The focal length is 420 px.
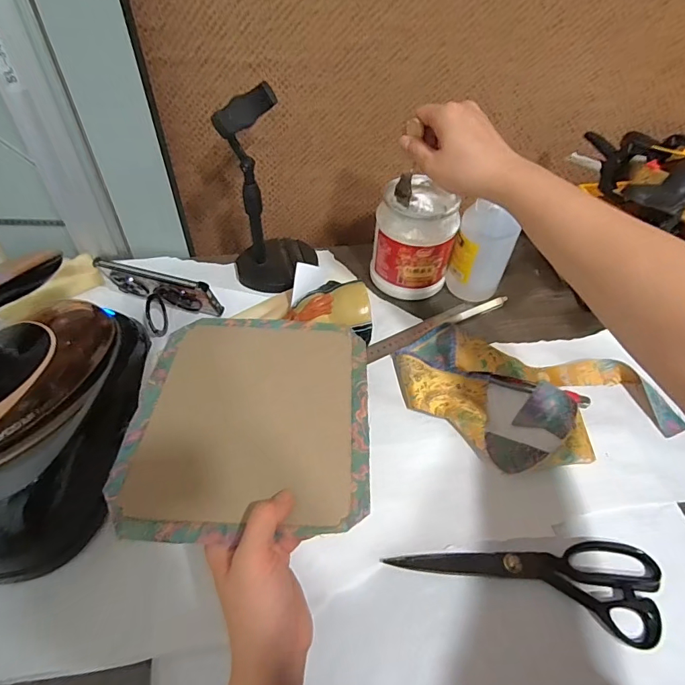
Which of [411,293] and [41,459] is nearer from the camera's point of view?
[41,459]

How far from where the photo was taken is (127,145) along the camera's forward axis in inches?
22.50

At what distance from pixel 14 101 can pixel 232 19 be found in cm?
27.5

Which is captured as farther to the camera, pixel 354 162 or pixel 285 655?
pixel 354 162

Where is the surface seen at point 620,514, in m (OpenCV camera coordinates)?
(0.282, 0.174, 0.427)

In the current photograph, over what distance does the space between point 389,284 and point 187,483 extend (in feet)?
1.321

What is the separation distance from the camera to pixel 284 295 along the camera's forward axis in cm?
59.9

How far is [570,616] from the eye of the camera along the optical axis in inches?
14.36

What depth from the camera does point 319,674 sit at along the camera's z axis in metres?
0.336

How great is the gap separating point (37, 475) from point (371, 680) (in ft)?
1.066

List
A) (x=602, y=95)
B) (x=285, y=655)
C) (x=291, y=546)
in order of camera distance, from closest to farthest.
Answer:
(x=285, y=655) < (x=291, y=546) < (x=602, y=95)

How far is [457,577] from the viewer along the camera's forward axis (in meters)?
0.381

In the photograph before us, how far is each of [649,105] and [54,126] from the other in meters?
0.798

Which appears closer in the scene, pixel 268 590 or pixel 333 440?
pixel 268 590

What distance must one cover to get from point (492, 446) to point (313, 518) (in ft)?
0.801

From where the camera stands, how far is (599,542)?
0.407 meters

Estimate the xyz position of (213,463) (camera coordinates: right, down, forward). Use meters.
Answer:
(-0.100, 0.094, 0.328)

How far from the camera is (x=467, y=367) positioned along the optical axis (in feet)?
1.696

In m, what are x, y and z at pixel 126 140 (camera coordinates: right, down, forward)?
(-0.291, -0.272, 0.567)

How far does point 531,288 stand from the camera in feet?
1.920

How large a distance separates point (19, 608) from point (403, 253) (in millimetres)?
527

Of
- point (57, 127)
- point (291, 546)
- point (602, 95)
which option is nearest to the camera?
point (291, 546)

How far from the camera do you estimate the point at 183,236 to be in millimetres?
652
